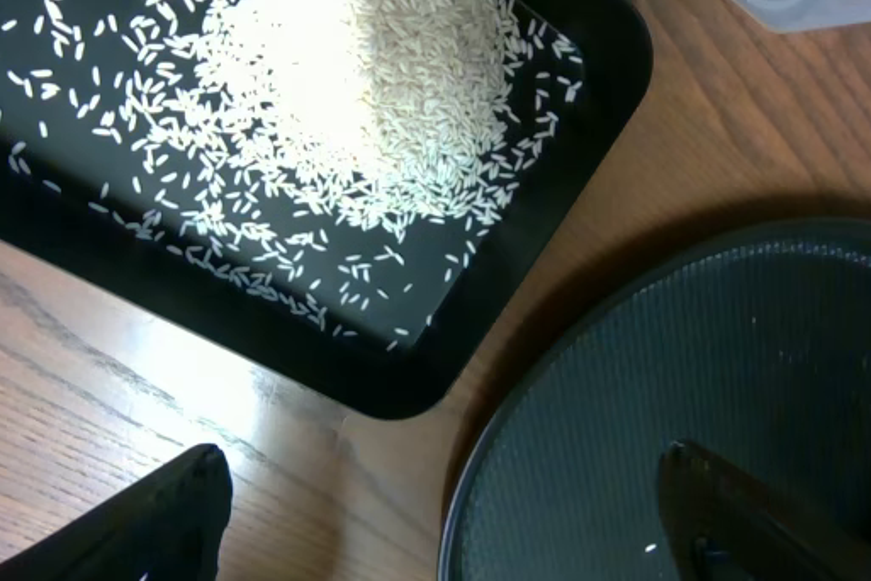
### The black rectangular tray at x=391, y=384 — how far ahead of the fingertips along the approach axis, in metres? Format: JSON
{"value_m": 0.131}

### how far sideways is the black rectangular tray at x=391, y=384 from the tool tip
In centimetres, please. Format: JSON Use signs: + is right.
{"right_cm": -2.4}

